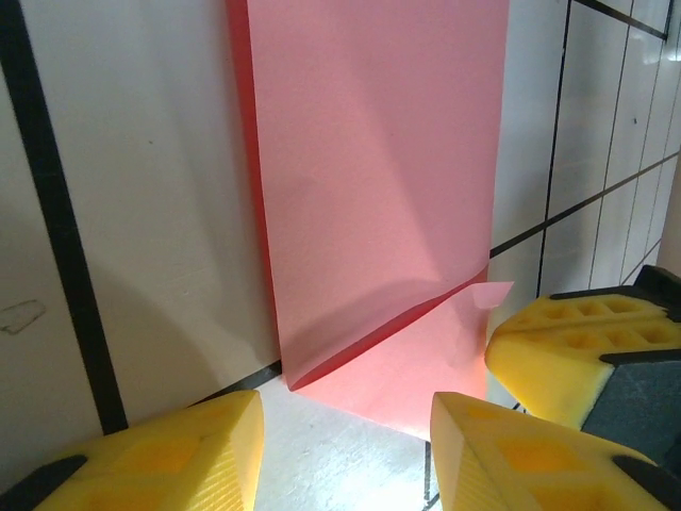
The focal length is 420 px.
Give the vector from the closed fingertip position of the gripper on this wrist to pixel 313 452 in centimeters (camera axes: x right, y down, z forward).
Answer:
(-0.8, 1.9, 2.1)

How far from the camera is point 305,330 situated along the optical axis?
4.06 inches

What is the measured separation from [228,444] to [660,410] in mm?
141

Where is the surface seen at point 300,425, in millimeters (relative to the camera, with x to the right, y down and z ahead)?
(-10, 43, 109)

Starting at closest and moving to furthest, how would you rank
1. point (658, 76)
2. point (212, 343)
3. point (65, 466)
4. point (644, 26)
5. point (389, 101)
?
point (65, 466)
point (212, 343)
point (389, 101)
point (644, 26)
point (658, 76)

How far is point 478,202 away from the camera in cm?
15.3

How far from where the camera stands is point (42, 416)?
2.58 inches

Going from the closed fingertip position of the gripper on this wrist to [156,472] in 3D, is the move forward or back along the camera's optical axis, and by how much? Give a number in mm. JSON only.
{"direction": "back", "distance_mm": 33}

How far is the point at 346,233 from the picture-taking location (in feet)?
0.35

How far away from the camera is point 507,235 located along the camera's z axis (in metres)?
0.18

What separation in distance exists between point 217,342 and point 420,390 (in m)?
0.09

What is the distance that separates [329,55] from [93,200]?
57 mm

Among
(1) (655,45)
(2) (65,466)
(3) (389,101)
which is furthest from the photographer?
(1) (655,45)

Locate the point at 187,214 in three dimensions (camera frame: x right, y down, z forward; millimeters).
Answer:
(-27, -8, 76)

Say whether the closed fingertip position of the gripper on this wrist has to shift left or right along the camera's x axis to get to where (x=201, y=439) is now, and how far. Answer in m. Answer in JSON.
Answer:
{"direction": "left", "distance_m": 0.024}

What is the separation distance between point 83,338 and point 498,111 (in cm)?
14.5

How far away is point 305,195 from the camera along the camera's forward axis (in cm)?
9.5

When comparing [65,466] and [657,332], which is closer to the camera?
[65,466]

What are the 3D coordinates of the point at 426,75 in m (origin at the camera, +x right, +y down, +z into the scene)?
(0.024, -0.051, 0.117)

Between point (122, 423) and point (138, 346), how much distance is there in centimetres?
1.4

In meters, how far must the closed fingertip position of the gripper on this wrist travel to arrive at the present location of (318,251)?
0.04

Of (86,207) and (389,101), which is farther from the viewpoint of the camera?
(389,101)

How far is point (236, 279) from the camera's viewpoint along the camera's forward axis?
0.283 ft

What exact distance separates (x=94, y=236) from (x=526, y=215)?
173mm

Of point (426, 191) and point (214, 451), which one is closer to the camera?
point (214, 451)

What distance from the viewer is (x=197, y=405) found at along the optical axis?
0.08 metres

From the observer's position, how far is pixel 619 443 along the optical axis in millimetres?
142
